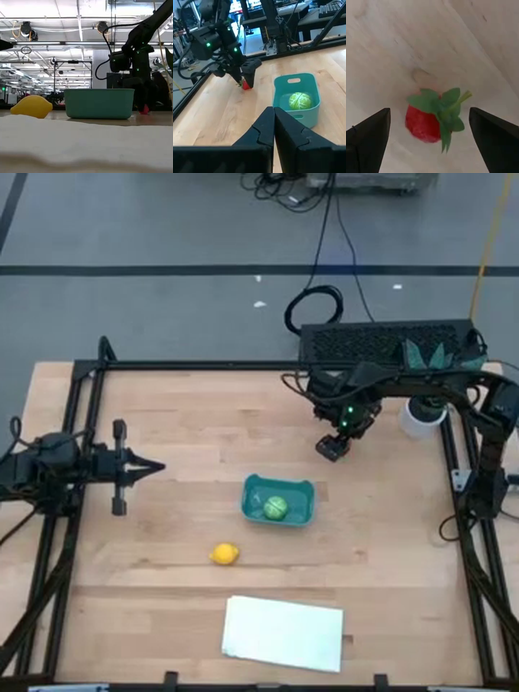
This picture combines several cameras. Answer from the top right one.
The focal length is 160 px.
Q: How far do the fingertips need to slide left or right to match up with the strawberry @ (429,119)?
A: 0.2 cm left
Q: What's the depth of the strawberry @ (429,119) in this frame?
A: 9.0 cm
